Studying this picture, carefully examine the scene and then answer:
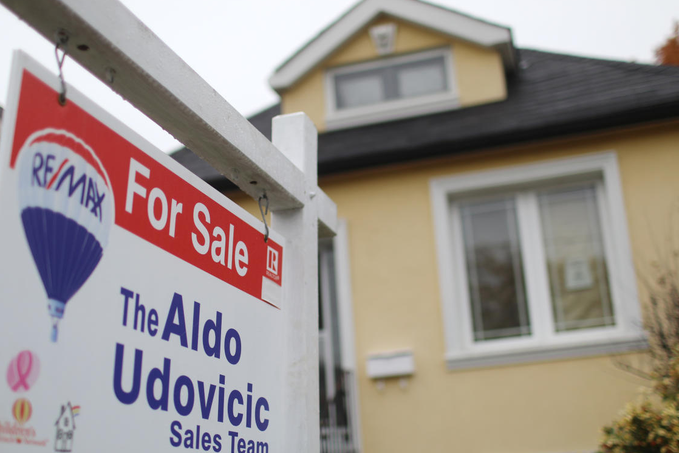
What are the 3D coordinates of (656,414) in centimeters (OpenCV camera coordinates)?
(257, 153, 606)

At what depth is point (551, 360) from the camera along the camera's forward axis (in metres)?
7.59

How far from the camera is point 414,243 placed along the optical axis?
8.35 meters

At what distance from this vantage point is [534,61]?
1013 centimetres

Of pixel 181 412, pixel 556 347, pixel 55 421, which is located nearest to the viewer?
pixel 55 421

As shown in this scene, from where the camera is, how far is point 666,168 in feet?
25.8

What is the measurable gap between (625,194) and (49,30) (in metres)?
7.10

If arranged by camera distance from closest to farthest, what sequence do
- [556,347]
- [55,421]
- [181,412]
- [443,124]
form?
[55,421] → [181,412] → [556,347] → [443,124]

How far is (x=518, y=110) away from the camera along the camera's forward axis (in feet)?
28.6

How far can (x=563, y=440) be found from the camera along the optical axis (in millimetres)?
7320

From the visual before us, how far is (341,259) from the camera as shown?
27.8 feet

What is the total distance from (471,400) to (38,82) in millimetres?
6679

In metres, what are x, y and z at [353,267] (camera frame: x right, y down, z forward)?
(0.16, 0.46, 8.46)

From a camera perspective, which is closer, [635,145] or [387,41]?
[635,145]

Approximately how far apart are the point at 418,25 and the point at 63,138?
347 inches

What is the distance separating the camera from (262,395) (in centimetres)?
250

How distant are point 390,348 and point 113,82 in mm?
6304

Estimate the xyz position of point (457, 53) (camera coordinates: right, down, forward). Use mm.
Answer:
(1543, -2254, 9736)

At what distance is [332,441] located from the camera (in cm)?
747

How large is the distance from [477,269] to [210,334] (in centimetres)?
636

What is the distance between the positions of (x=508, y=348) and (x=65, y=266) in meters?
6.68

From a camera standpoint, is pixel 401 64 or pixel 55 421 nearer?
pixel 55 421
